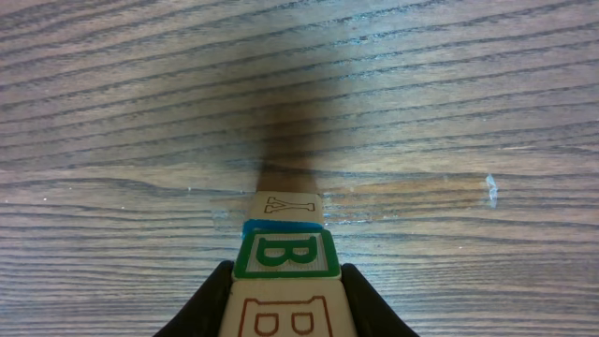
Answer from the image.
<question>What's the left-right, up-down, front-back correction to get the jaws on the green-marked cube?</question>
<answer>Left by 0.1 cm, up by 0.9 cm and forward by 0.1 cm</answer>
